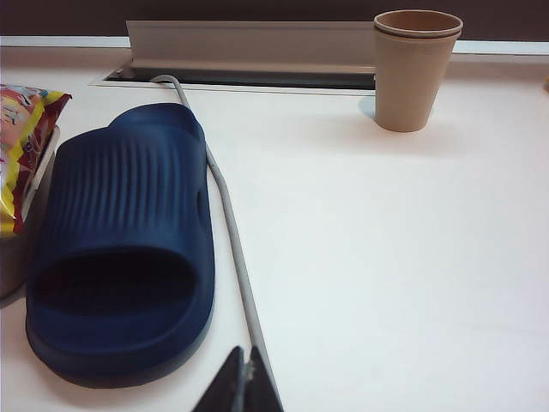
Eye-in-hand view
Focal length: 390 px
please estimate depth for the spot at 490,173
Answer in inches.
13.2 inches.

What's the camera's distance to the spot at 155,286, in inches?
9.2 inches.

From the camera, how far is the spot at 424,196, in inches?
12.4 inches.

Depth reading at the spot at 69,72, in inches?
22.7 inches.

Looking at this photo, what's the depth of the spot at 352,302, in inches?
9.3 inches.

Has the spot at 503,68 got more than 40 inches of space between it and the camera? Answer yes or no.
No.

